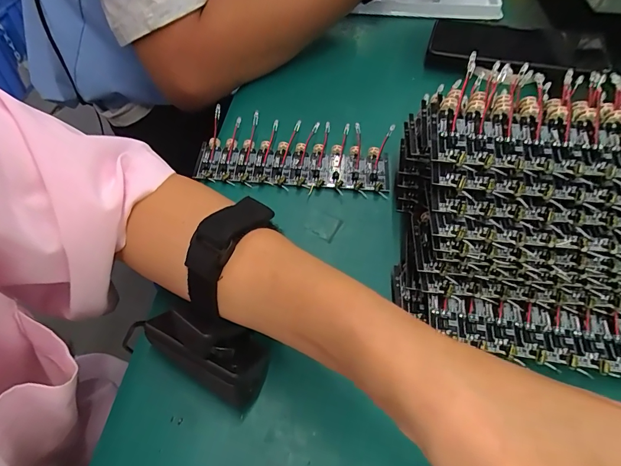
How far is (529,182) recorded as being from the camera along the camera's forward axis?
22.7 cm

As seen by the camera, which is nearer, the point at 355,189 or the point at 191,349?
the point at 191,349

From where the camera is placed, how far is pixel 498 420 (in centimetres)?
10.7

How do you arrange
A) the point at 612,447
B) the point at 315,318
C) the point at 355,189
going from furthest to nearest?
1. the point at 355,189
2. the point at 315,318
3. the point at 612,447

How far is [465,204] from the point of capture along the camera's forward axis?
0.743 feet

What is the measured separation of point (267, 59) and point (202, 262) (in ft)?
0.825

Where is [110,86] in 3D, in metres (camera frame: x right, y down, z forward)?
(-0.296, -0.215, 0.516)

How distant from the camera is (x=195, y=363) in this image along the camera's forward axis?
0.193 meters

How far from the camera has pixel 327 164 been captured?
0.325 meters

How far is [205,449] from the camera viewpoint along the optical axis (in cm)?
19.8

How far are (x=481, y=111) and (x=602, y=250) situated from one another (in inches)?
4.01

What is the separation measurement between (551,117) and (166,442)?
293 mm

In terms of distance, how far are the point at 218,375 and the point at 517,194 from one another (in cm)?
19.3

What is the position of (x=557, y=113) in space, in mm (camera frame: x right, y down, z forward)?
(146, -71, 240)

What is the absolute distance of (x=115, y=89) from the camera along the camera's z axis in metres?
0.517

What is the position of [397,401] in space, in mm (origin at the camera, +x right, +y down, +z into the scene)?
(27, 54, 122)

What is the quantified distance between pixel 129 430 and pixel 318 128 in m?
0.272

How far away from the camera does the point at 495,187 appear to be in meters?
0.226

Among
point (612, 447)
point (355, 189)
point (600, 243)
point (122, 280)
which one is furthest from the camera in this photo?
point (122, 280)

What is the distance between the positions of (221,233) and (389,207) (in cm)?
16.4

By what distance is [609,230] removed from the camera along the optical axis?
22.6 centimetres

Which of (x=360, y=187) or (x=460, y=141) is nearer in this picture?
(x=460, y=141)

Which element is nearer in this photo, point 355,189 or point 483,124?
point 483,124
